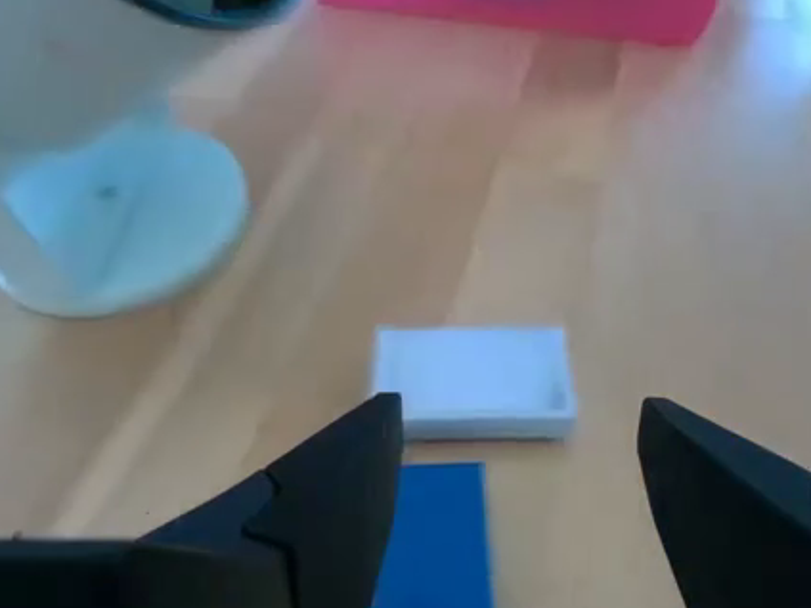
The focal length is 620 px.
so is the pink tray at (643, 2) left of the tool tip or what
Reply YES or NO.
NO.

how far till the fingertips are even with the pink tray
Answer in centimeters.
26.7 centimetres or so.

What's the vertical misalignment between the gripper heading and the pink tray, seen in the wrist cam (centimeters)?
Moving 9.9 centimetres up aligns it.

